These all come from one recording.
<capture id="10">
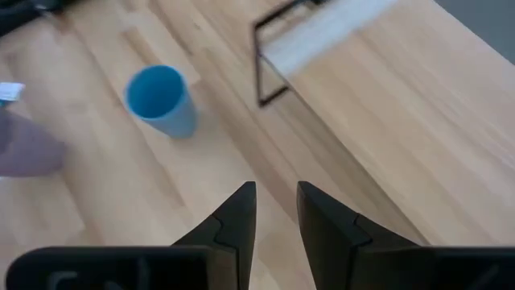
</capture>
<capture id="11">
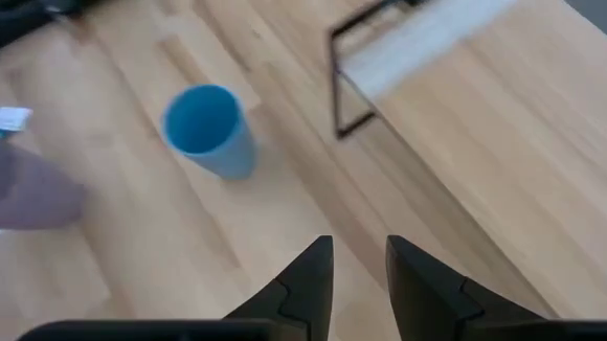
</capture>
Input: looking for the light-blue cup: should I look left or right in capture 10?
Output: left
